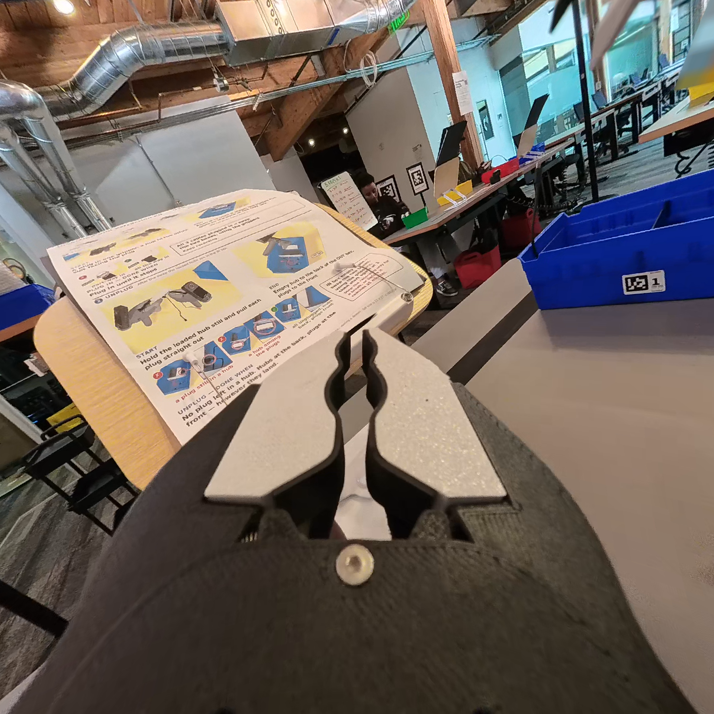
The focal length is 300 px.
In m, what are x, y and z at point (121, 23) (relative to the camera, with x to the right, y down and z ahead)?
(-2.231, -3.149, 2.833)

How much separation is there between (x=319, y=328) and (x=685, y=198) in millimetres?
606

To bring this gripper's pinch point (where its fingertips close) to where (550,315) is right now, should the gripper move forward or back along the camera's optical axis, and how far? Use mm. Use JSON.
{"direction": "forward", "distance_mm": 345}

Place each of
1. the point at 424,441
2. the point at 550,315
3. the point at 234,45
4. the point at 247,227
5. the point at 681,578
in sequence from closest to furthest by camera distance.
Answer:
the point at 424,441, the point at 681,578, the point at 247,227, the point at 550,315, the point at 234,45

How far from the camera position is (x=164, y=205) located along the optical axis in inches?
145.91

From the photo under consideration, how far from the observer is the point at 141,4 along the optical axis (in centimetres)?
276.3

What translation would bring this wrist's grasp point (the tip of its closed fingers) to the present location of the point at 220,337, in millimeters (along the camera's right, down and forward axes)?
(-123, -7, 127)

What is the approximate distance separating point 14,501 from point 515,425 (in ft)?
17.32

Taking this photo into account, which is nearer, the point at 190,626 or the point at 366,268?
the point at 190,626

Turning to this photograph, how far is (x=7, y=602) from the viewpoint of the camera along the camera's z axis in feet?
3.51

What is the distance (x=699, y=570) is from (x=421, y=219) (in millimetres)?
2702

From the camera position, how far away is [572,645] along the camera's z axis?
1.61 inches

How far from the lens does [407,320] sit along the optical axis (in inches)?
12.43

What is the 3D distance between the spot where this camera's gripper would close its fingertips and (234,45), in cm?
371.4

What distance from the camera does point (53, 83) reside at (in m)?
2.64

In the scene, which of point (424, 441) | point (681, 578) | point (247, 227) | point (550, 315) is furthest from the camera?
point (550, 315)

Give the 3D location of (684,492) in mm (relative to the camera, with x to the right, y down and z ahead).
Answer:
(238, 98, 218)

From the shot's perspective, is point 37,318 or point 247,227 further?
point 37,318

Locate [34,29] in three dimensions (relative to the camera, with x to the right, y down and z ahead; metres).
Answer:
(-2.721, -2.761, 2.523)

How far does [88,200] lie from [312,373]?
14.748ft

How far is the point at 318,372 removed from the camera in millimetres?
98

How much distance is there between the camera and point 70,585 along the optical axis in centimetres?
165.7

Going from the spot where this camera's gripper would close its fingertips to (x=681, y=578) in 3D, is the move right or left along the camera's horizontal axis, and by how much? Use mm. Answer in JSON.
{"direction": "right", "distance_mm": 198}

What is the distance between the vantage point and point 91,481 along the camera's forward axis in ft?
5.52

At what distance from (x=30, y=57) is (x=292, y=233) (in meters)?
4.21

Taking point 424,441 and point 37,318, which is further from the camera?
point 37,318

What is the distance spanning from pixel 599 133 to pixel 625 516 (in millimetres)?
6277
